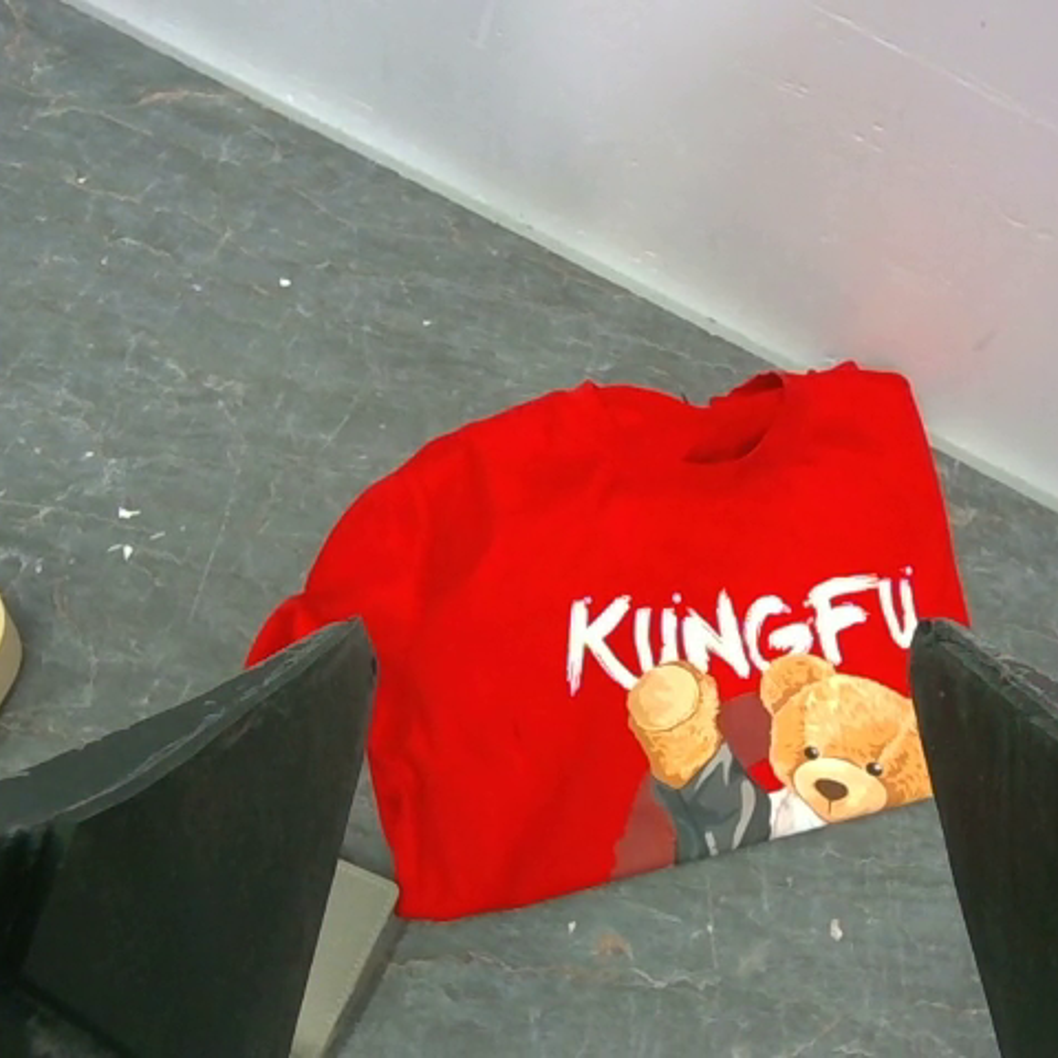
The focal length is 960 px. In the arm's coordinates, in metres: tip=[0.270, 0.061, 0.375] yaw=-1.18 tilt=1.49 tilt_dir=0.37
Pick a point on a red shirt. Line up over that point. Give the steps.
Red shirt: at (624, 530)
Spot straight below the gripper: (440, 1000)
Gap right in the picture ≈ 0.081 m
Gap up in the picture ≈ 0.267 m
Picture right, in the arm's axes = (cos(yaw), sin(yaw)) = (cos(-1.18), sin(-1.18)) = (0.381, -0.925)
Picture up, in the arm's axes = (-sin(yaw), cos(yaw)) = (0.925, 0.381)
Move = gap right * picture right + gap up * picture up = 0.081 * (0.381, -0.925) + 0.267 * (0.925, 0.381) = (0.278, 0.027) m
New position = tip + move = (0.270, 0.061) + (0.278, 0.027) = (0.548, 0.088) m
Distance to move = sqrt(0.278^2 + 0.027^2) = 0.279 m
Lined up already (within 0.02 m)? 0.279 >= 0.02, so no
